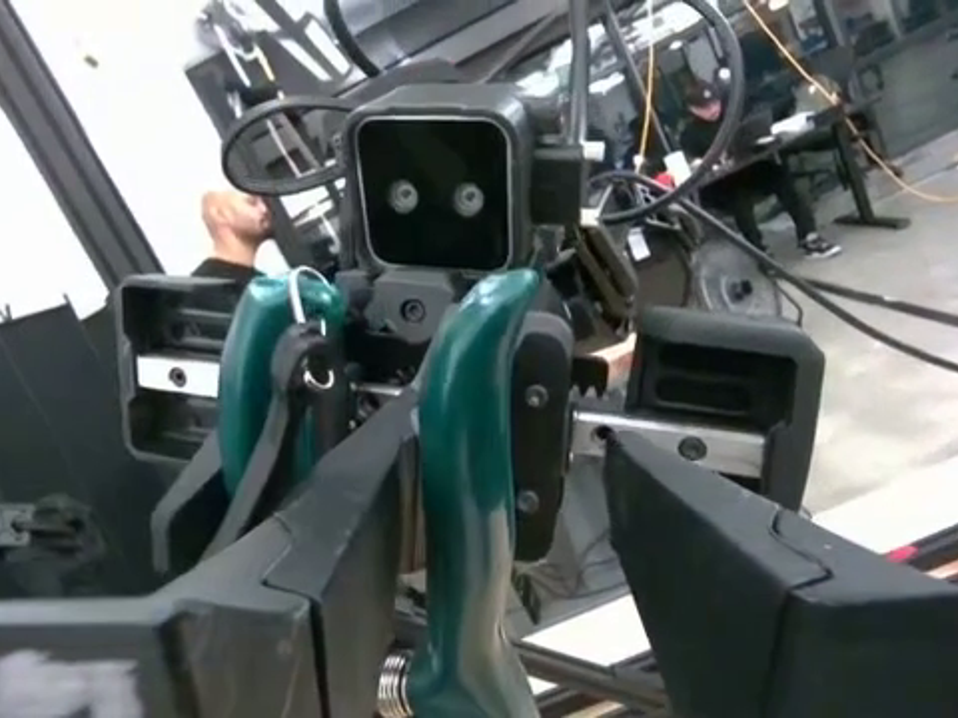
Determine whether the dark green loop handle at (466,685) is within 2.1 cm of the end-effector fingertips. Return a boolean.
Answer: false
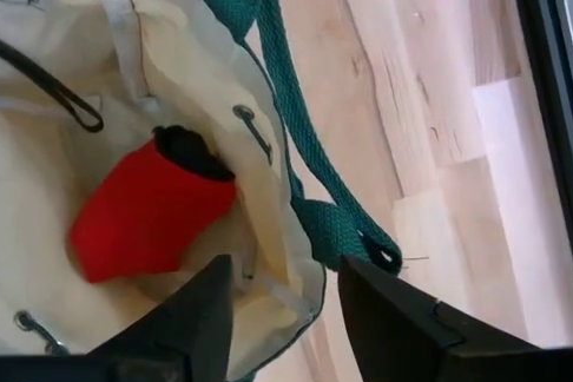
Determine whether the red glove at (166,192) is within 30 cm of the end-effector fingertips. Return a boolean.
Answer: true
